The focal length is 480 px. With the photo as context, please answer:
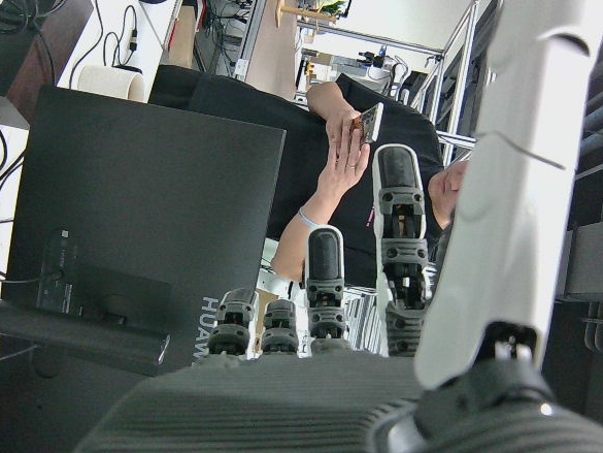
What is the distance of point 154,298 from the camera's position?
577 millimetres

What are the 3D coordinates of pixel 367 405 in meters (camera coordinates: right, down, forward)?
(0.011, 0.031, 0.082)

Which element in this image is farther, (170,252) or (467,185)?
(170,252)

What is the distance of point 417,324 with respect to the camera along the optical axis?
6.75 inches

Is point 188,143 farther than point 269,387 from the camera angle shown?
Yes

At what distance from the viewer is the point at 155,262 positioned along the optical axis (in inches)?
22.63

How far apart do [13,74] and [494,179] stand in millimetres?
661

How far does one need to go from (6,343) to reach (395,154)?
0.606 m

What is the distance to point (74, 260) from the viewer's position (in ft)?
1.921

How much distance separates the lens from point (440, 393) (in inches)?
3.00

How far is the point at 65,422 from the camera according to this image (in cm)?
60.6

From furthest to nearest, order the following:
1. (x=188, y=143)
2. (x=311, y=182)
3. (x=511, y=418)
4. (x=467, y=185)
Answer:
(x=311, y=182)
(x=188, y=143)
(x=467, y=185)
(x=511, y=418)

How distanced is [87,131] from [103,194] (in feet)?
0.260

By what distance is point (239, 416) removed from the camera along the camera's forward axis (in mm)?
80

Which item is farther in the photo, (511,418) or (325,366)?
(325,366)

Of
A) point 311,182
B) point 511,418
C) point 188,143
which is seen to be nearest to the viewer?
point 511,418

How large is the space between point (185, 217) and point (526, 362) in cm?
53.0

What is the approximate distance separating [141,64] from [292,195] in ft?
1.499

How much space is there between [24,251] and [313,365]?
604mm

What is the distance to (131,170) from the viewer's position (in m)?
0.575

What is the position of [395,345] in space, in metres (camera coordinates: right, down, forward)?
(0.033, 0.042, 0.170)

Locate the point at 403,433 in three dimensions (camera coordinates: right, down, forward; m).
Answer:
(0.016, 0.032, 0.074)

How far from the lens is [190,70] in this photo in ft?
4.016
